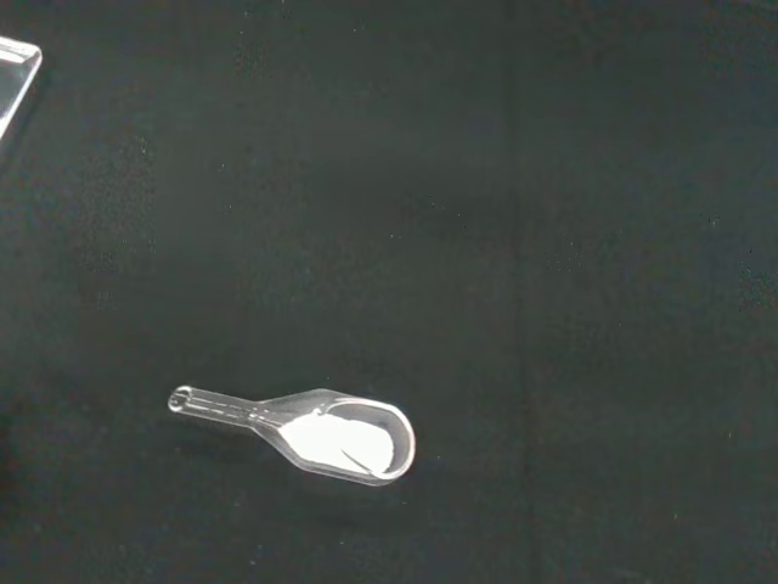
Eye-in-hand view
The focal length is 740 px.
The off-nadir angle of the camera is 33°.
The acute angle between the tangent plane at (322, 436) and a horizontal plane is 28°.
